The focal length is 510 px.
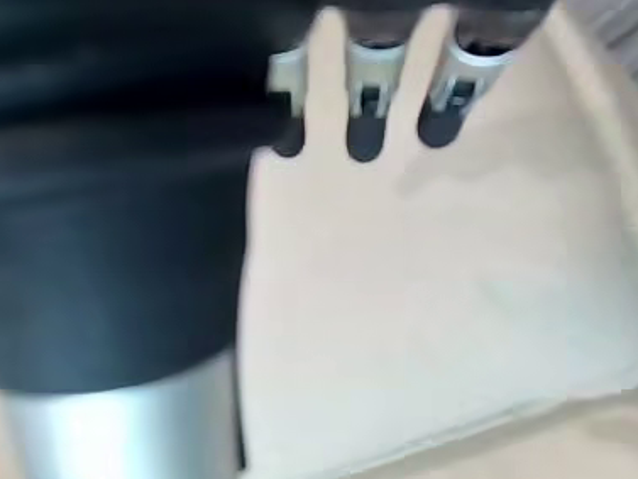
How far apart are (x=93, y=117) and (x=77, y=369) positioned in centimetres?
2.4

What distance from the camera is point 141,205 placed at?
0.044 metres

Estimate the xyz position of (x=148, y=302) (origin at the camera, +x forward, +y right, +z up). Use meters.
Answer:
(0.047, -0.016, -0.006)

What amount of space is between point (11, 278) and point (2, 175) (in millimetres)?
11

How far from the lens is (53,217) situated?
1.68 inches

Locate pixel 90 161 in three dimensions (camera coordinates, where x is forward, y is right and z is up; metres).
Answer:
(0.040, -0.018, 0.006)

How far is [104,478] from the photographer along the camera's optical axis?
2.00 inches

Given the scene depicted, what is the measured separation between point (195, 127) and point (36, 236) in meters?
0.017

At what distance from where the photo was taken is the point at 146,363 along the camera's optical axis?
0.159ft

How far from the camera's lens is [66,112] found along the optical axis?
0.136 ft

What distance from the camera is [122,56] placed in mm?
42

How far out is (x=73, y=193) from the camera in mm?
42

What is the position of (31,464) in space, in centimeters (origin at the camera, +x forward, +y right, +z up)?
(5.4, -3.2, -2.5)

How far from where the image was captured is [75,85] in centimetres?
4.1

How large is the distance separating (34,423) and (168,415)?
0.049 feet

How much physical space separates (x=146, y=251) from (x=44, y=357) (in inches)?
0.63

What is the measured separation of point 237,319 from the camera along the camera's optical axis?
0.057 meters
